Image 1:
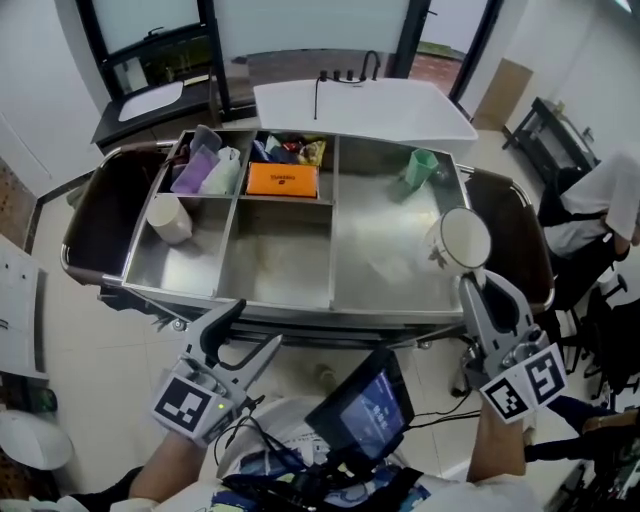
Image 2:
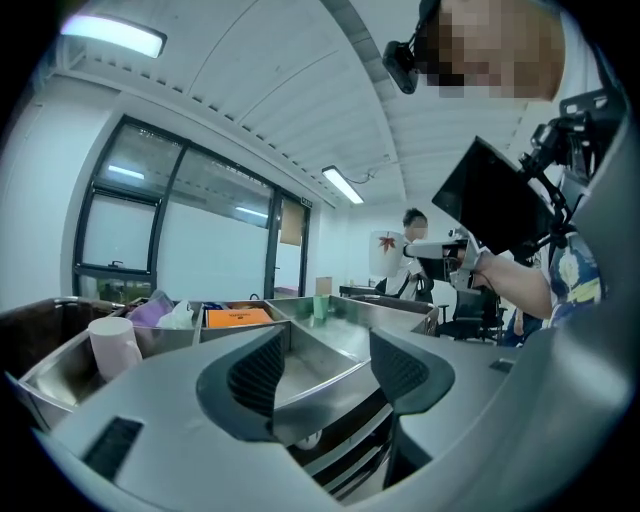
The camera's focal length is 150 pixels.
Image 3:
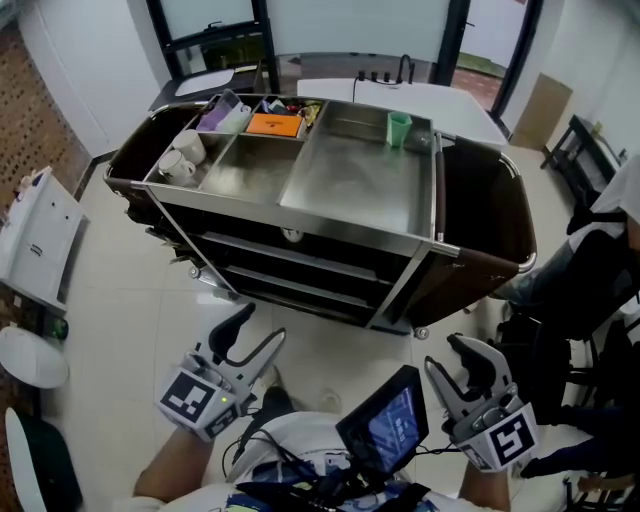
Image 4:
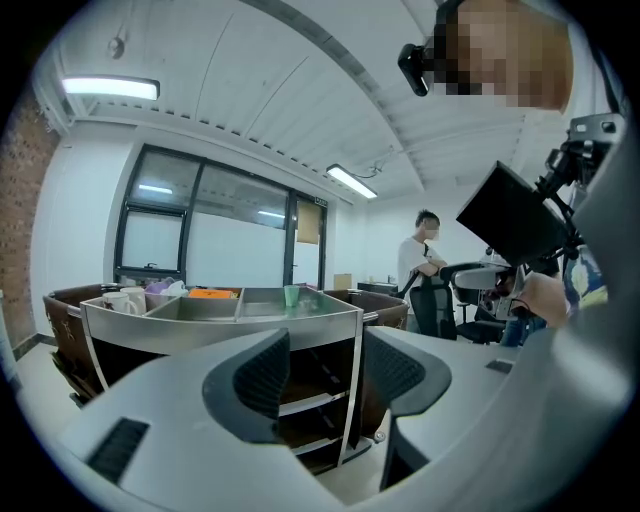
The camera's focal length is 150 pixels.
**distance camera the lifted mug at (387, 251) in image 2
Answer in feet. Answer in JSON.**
{"result_ft": 1.0}

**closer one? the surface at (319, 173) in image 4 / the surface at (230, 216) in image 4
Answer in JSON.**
{"result": "surface at (230, 216) in image 4"}

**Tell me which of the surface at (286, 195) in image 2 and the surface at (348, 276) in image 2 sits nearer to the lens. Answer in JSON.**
{"result": "surface at (286, 195) in image 2"}

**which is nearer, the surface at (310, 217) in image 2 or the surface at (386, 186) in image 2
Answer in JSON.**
{"result": "surface at (386, 186) in image 2"}

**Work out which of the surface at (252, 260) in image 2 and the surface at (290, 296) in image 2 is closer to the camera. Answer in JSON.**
{"result": "surface at (252, 260) in image 2"}

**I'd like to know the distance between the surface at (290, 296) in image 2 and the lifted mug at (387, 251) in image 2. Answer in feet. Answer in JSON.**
{"result_ft": 9.5}

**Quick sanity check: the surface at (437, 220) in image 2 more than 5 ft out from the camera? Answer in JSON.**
{"result": true}

